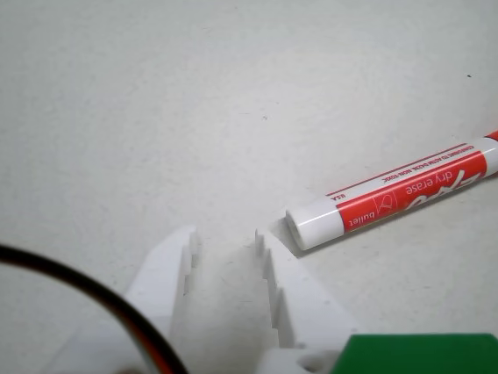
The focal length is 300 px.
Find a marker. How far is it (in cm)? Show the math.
Location: (406, 195)
Endpoints: (400, 167), (416, 205)
Apparent size = sqrt((416 - 400)^2 + (205 - 167)^2) = 41 px
Real size: about 1.7 cm
Depth = focal length * real size / apparent size = 300 * 1.7 / 41 = 12.4 cm
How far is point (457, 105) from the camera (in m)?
0.140
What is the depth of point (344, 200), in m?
0.123
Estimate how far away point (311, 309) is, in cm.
8.6
